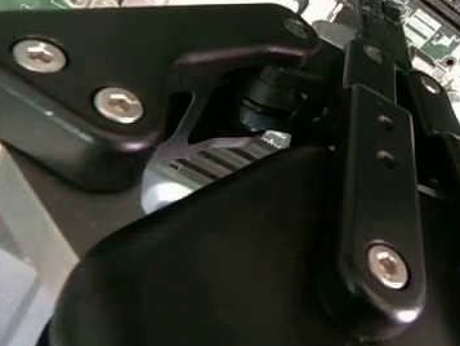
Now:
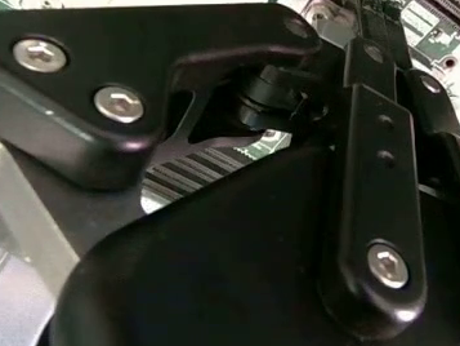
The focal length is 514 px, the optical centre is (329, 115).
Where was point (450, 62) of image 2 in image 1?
[450, 61]
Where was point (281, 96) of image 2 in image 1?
moved
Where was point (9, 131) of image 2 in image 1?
on the gripper
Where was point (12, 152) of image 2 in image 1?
on the gripper
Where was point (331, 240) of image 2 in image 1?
on the gripper
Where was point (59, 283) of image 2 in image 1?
on the gripper
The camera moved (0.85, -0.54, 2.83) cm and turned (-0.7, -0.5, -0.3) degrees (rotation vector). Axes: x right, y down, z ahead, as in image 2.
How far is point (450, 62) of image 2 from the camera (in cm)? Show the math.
In image 1: (450, 61)
Lens distortion: small
Corrected for the turn = (450, 61) rotated by (0.7, 0.5, 0.3) degrees = (455, 55)
Parallax in y = 55 - 62 = -7 px, too small to triangulate
Depth: about 16.9 cm
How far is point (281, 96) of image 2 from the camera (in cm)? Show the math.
In image 1: it moved, so can't triangulate
Depth: about 11.1 cm
